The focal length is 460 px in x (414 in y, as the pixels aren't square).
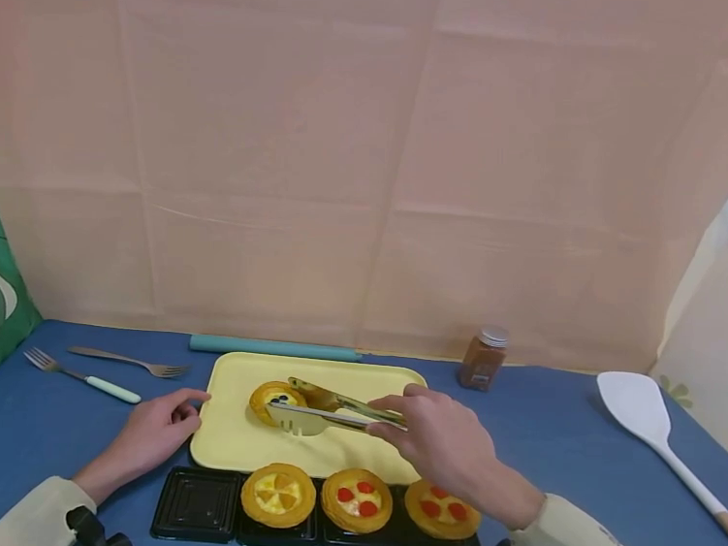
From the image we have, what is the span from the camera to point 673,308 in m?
0.83

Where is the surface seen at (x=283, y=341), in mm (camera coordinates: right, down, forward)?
(-129, 123, 723)

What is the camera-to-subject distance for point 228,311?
2.282ft

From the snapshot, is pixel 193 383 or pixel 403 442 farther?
pixel 193 383

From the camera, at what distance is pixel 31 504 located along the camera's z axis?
0.34 m

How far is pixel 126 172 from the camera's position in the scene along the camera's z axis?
0.55 metres

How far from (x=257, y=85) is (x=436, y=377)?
519 mm

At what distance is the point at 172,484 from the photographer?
453 millimetres

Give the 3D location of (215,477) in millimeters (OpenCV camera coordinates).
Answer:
(-161, 248, 474)

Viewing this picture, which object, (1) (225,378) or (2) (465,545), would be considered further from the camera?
(1) (225,378)

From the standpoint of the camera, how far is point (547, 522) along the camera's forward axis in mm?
356

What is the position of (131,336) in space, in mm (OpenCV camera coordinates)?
(-362, 110, 674)

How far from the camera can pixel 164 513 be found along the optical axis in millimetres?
424

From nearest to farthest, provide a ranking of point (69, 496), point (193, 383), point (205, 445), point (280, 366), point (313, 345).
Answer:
point (69, 496)
point (205, 445)
point (193, 383)
point (280, 366)
point (313, 345)

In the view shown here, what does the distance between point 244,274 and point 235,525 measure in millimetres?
360

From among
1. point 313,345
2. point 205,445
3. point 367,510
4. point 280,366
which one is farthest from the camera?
point 313,345

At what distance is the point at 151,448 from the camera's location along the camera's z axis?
43.4 centimetres

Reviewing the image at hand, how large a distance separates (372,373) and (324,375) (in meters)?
0.07

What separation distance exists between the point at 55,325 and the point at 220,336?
26.2 cm

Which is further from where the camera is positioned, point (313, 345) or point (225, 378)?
point (313, 345)

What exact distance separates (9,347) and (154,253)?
25.3cm

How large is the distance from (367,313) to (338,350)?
0.267ft

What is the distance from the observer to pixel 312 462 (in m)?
0.53
